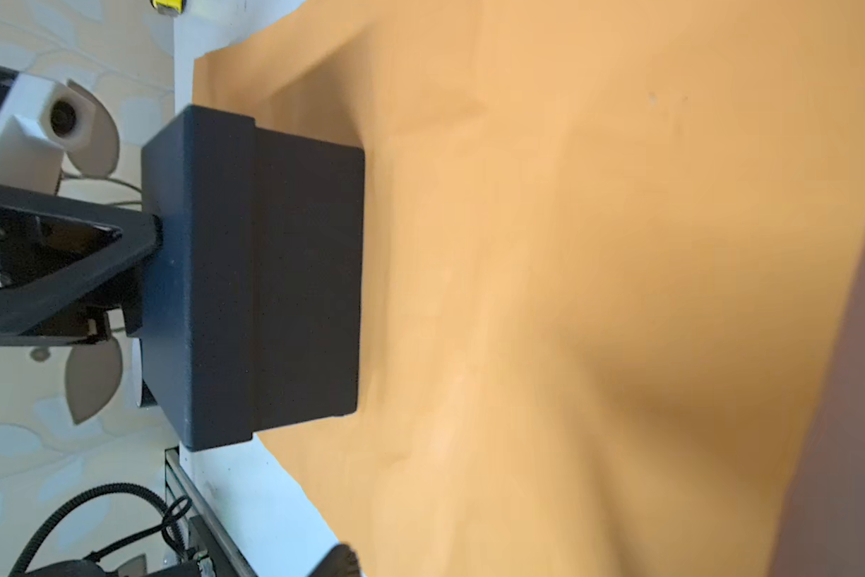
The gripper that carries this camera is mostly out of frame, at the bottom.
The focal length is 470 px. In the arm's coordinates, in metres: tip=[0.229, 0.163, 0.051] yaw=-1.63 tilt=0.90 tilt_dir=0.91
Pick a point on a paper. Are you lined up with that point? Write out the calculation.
Paper: pixel (612, 73)
Spot straight below the gripper: (621, 509)
Offset right in the picture ≈ 0.004 m
Offset up in the picture ≈ 0.102 m
Picture right, in the arm's axes = (cos(yaw), sin(yaw)) = (cos(-1.63), sin(-1.63)) = (-0.059, -0.998)
Picture up, in the arm's axes = (-sin(yaw), cos(yaw)) = (0.998, -0.059)
Move = offset right · picture right + offset up · picture up = 0.004 · (-0.059, -0.998) + 0.102 · (0.998, -0.059) = (0.102, -0.010) m
New position = tip + move = (0.229, 0.163) + (0.102, -0.010) = (0.331, 0.153) m
Length of the move = √(0.102² + (-0.010)²) = 0.102 m
Lined up (within 0.02 m)? 0.102 ≥ 0.02, so no
